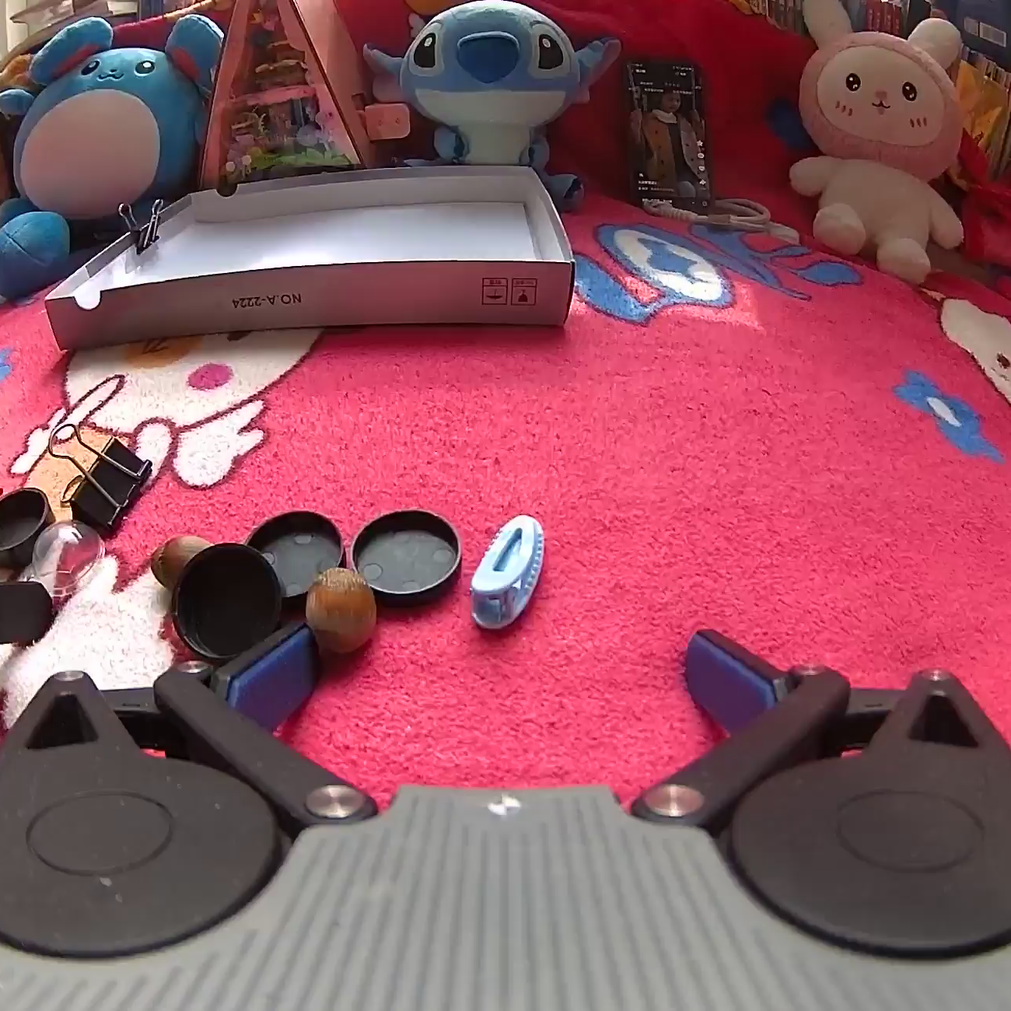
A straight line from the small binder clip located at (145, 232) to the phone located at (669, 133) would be 46.0cm long.
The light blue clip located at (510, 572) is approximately 1.7cm in width.
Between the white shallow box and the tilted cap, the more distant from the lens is the white shallow box.
